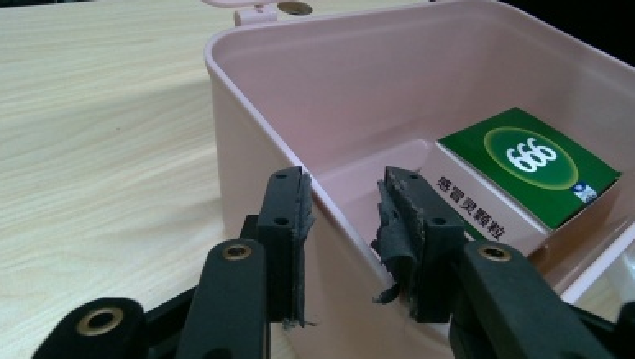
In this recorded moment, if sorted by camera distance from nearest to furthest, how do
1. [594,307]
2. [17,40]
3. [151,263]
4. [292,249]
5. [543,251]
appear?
1. [292,249]
2. [543,251]
3. [151,263]
4. [594,307]
5. [17,40]

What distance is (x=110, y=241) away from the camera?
0.713 ft

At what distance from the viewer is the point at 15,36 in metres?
0.347

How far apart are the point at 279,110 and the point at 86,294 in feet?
0.490

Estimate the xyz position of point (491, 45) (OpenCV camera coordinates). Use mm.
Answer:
(125, -97, 257)

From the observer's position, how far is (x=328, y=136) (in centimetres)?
25.4

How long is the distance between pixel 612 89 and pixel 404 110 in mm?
128

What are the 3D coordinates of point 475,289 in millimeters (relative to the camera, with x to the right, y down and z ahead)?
(28, 20, 64)

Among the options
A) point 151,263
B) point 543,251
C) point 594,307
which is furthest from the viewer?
point 594,307

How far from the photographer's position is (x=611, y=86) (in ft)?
0.687

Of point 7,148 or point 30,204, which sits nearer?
point 30,204

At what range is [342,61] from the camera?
0.698 ft

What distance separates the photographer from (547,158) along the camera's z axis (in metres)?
0.209

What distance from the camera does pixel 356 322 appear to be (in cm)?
10.0

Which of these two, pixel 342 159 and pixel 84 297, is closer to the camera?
pixel 84 297

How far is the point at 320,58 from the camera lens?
0.660 ft

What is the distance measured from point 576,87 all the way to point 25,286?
1.130 feet

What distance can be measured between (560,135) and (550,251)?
0.279ft

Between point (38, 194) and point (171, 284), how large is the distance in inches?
4.52

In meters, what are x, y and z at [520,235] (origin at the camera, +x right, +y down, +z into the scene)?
(0.104, 0.028, 0.182)

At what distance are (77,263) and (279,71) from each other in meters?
0.161

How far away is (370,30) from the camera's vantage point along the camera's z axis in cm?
21.0

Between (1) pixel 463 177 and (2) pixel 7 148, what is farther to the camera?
(2) pixel 7 148
